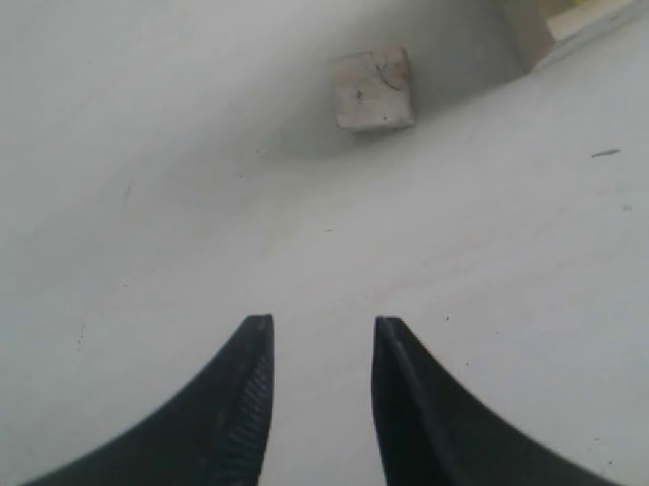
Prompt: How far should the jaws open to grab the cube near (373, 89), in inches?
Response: 1.6 in

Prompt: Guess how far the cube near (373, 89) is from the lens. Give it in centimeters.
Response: 26.7 cm

